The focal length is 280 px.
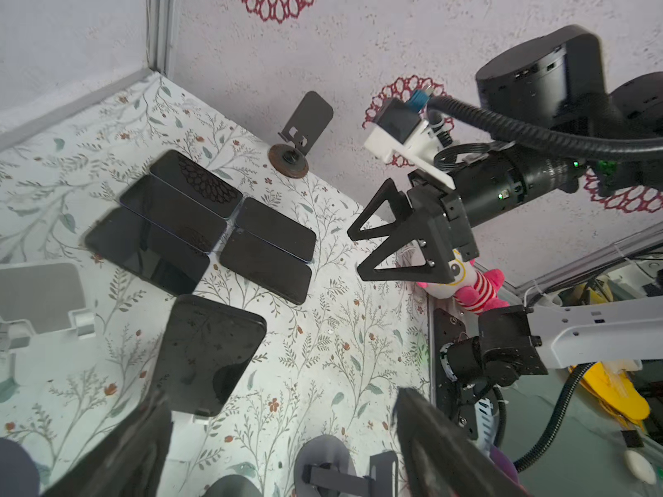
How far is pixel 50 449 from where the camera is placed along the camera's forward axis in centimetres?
21.3

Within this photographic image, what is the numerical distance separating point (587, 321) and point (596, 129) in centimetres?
25.2

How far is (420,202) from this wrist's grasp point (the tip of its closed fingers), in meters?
0.212

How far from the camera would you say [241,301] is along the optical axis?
1.257 ft

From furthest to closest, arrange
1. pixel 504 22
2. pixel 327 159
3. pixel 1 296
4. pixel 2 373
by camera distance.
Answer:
pixel 327 159 → pixel 504 22 → pixel 2 373 → pixel 1 296

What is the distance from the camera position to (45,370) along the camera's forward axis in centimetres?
23.1

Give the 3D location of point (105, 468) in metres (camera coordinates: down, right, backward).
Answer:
(0.046, -0.050, -0.055)

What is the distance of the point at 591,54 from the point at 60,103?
0.652 m

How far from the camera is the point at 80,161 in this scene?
1.162 ft

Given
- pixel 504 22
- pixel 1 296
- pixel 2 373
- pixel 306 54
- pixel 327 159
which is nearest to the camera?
pixel 1 296

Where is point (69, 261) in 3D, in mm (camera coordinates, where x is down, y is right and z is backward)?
(11, -217, -199)

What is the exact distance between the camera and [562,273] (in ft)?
2.458

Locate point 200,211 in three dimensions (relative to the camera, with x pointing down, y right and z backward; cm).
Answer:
(-5.4, -20.9, -41.2)

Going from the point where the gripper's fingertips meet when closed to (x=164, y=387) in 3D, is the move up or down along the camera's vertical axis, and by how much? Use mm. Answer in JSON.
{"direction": "down", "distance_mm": 66}

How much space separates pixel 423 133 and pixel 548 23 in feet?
1.287

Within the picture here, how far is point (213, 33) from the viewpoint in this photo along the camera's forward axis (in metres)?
0.531

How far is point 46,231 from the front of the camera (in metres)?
0.290

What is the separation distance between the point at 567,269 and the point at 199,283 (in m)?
0.817

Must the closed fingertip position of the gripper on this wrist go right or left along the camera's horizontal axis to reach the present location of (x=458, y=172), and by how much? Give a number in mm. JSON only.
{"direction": "right", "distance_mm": 133}

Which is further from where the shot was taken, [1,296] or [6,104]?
[6,104]

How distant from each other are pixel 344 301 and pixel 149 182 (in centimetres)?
36.0

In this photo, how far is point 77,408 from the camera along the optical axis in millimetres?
236

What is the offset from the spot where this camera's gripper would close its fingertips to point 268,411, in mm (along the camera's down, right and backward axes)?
(136, -62, -239)

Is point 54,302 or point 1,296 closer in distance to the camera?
point 1,296

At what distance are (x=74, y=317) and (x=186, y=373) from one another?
0.139 meters

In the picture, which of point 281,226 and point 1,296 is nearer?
point 1,296

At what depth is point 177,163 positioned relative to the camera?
0.433 meters
